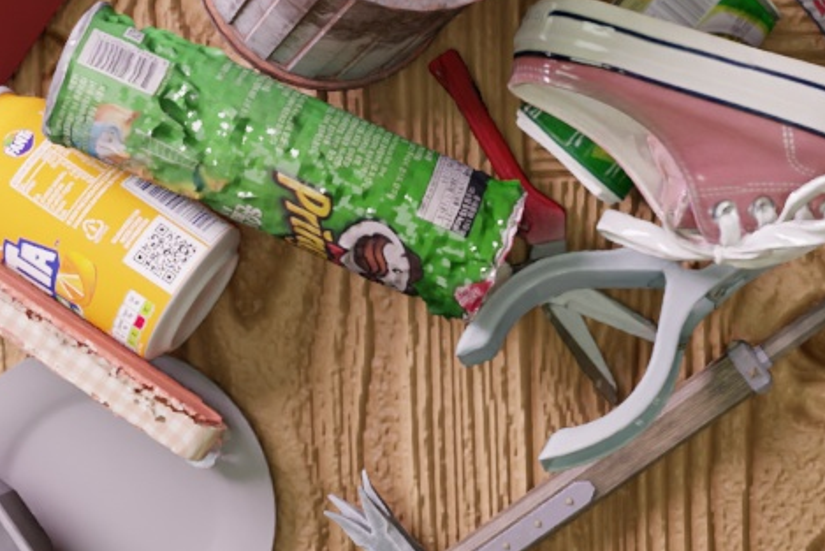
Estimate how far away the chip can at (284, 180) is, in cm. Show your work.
Edges: (58, 64), (506, 262)
Real size parallel to the image plane ≈ 23.1 cm
Size in pixels = √((506 − 58)² + (262 − 64)²) = 490 px
Focal length ≈ 1610 px
Distance = focal length × real size / size in pixels = 1610 × 23.1 / 490 = 75.9 cm
